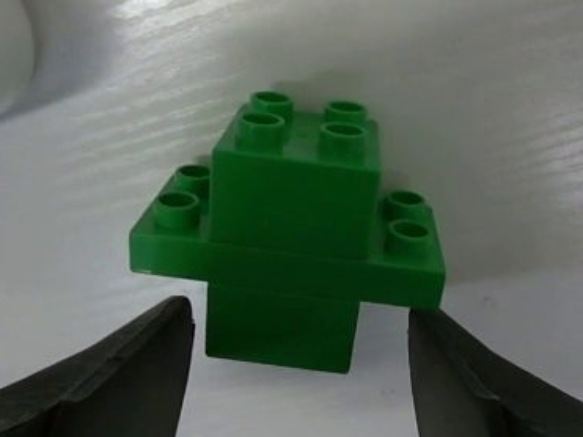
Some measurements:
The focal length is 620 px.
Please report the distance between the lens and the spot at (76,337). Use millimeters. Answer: 174 mm
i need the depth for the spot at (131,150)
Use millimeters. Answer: 148 mm
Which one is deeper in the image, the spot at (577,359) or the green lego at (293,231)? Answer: the spot at (577,359)
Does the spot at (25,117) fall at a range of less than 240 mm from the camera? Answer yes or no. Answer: yes
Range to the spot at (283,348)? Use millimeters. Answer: 130 mm
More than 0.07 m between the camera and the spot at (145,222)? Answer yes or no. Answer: yes
